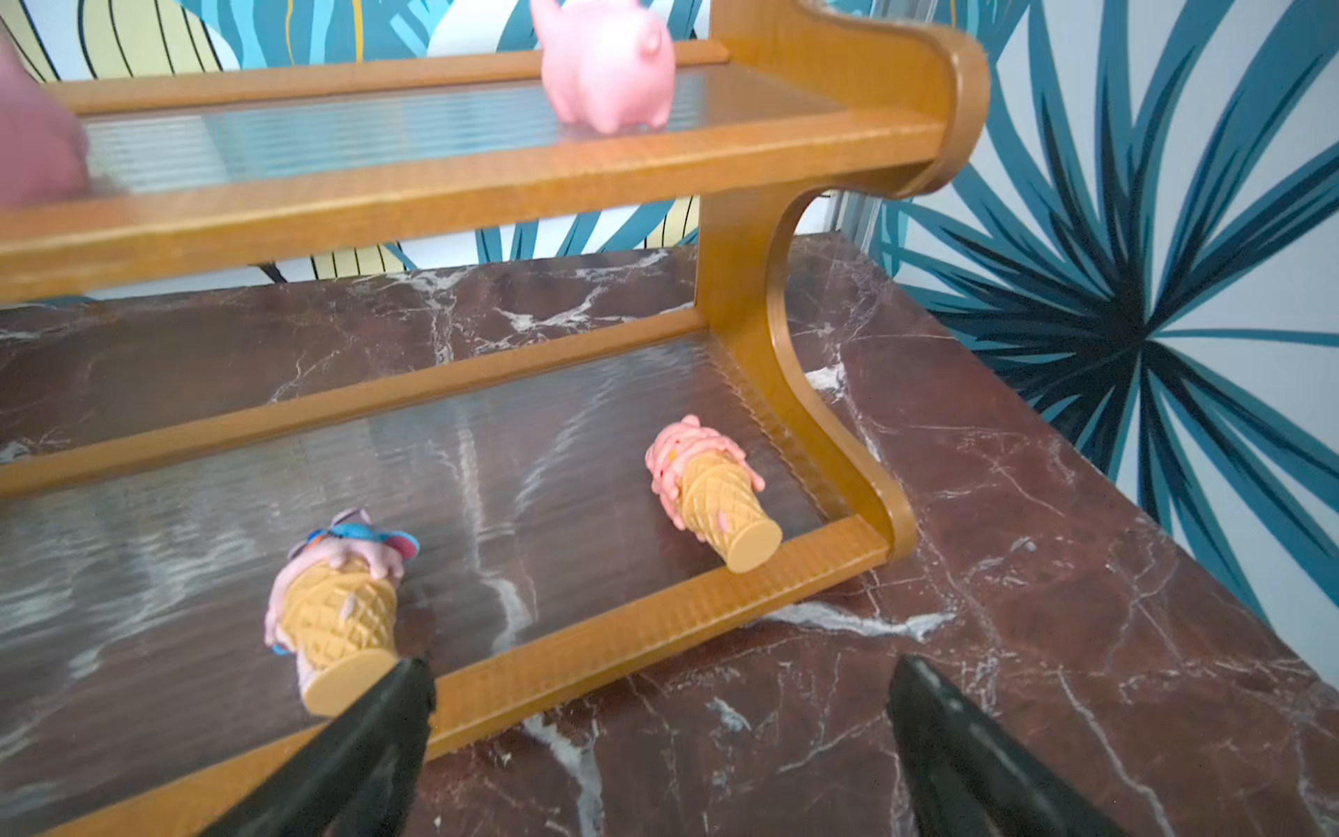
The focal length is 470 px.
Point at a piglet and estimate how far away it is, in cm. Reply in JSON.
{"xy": [607, 74], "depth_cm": 12.2}
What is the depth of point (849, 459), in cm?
20.2
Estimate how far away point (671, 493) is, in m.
0.18
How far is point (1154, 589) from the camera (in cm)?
20.5
